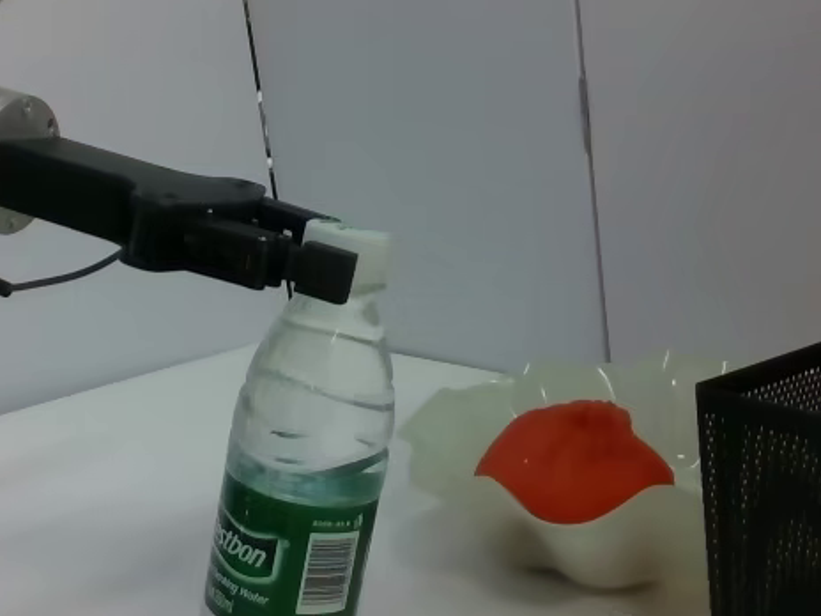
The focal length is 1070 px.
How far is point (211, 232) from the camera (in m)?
0.36
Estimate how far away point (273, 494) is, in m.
0.37
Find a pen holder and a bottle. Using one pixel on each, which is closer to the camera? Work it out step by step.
Pen holder: pixel (782, 418), depth ~ 33.2 cm
Bottle: pixel (315, 416), depth ~ 36.7 cm
Depths: 33.2 < 36.7
Closer: pen holder
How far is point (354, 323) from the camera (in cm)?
36.8
